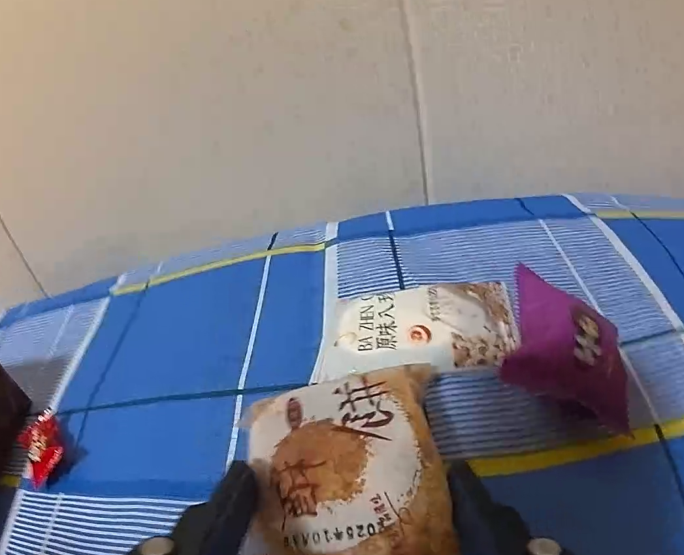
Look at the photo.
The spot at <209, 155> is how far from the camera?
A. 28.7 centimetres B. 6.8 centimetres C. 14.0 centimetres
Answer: A
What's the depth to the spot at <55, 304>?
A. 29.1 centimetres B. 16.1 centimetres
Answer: A
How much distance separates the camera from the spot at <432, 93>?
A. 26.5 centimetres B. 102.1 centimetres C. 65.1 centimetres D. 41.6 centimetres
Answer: A
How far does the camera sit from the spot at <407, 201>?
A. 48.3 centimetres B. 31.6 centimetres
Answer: B
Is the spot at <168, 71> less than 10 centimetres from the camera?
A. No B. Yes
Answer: A
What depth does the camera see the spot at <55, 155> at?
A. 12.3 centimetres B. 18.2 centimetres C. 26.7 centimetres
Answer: C
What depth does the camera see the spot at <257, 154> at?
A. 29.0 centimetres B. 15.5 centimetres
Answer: A
